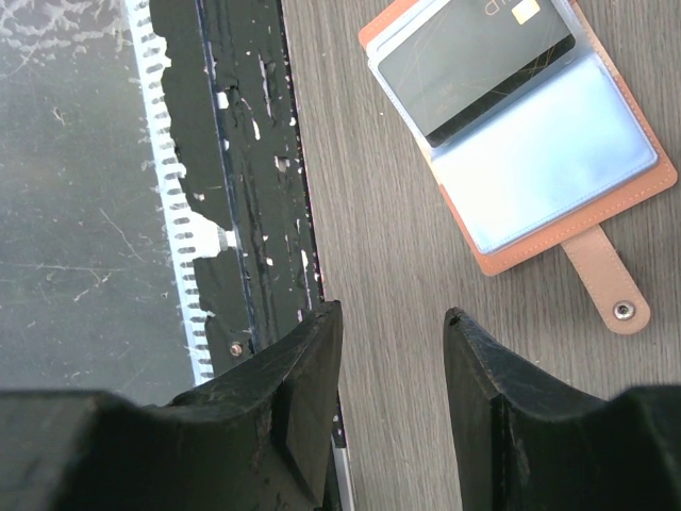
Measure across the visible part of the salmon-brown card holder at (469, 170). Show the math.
Actual span ≈ 10.3 cm
Edges: (448, 204), (635, 101)
Span in pixels = √((635 − 448)² + (204 − 101)²) = 213 px
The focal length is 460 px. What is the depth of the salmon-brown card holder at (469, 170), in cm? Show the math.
Distance = focal length × actual span / span in pixels = 460 × 10.3 / 213 = 22.2 cm
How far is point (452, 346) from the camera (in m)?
0.120
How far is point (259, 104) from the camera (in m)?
0.302
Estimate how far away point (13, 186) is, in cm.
40.8
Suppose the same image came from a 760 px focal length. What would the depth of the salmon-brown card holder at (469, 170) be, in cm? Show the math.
Distance = focal length × actual span / span in pixels = 760 × 10.3 / 213 = 36.8 cm
